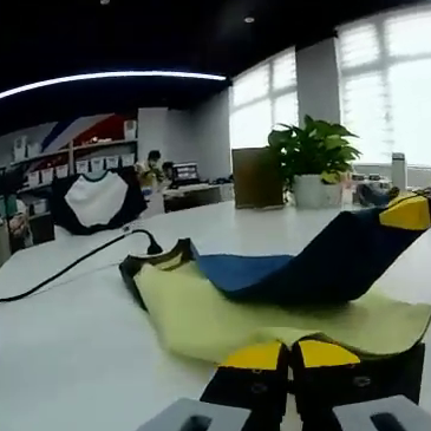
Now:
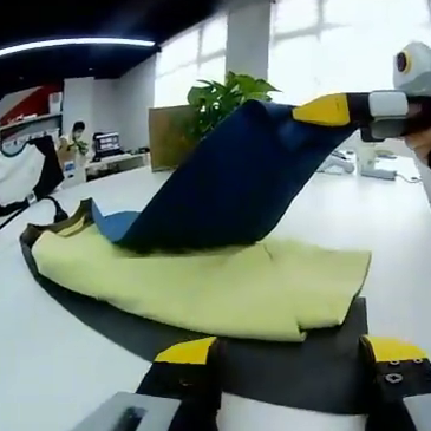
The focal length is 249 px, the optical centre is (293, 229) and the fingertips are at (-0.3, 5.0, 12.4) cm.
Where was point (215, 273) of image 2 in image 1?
[311, 321]
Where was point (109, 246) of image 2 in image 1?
[212, 287]
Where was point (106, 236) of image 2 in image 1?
[208, 278]
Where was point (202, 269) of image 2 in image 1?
[301, 319]
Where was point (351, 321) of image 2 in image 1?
[411, 363]
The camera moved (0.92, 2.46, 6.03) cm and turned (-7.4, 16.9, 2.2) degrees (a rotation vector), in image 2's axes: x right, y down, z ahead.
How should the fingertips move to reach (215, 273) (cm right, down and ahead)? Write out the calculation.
Same point in image 1: (311, 321)
Lens distortion: too large to triangulate
Estimated depth: about 19.2 cm
Right of the camera: about -6.3 cm
Down from the camera: about 3.5 cm
From the fingertips = (right, down, depth) - fingertips = (-6.3, 3.5, 19.2) - (-0.3, 5.0, 12.4) = (-6.0, -1.5, 6.8) cm
Between the fingers? no
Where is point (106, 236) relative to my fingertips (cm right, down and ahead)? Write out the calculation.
Same point in image 1: (208, 278)
Lens distortion: too large to triangulate
Estimated depth: about 23.4 cm
Right of the camera: about -22.1 cm
Down from the camera: about 0.8 cm
From the fingertips = (right, down, depth) - fingertips = (-22.1, 0.8, 23.4) - (-0.3, 5.0, 12.4) = (-21.8, -4.2, 11.0) cm
Between the fingers? no
